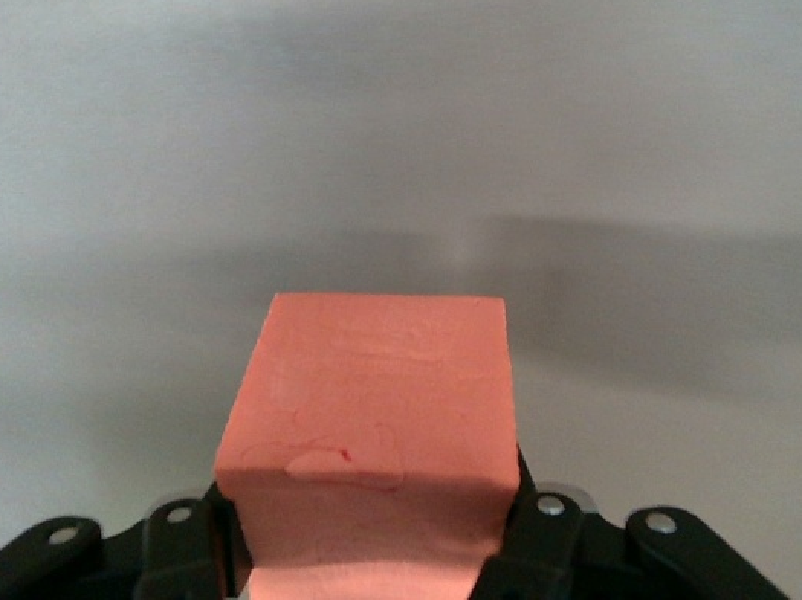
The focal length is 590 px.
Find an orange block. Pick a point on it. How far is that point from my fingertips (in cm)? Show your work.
Where the fingertips would meet: at (382, 451), depth ≈ 16.4 cm
Orange block: at (367, 466), depth ≈ 11.3 cm
Ahead = object depth - fingertip depth = 11.3 - 16.4 = -5.1 cm
Right of the fingertips ≈ 0.1 cm
Down from the fingertips ≈ -1.6 cm
Total distance = √(ahead² + right² + down²) = √((-5.1)² + 0.1² + (-1.6)²) = 5.3 cm
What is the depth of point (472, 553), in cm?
12.1
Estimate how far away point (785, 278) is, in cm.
19.4
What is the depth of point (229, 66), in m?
0.22
